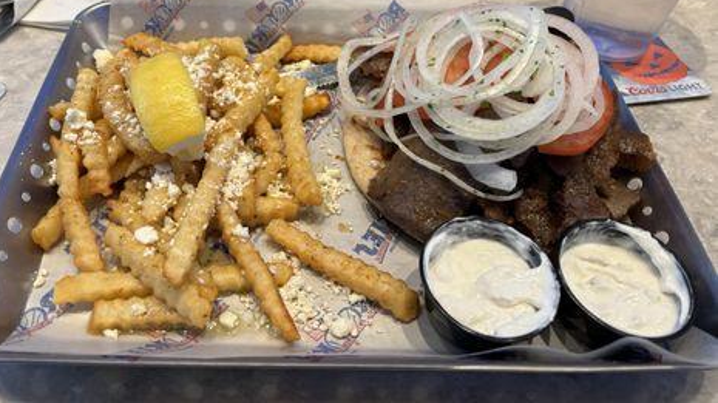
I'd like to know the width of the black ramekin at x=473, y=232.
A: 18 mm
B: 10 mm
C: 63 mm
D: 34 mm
C
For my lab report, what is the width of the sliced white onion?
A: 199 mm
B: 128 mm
B
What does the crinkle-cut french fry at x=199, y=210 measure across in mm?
13 mm.
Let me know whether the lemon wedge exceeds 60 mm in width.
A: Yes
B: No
B
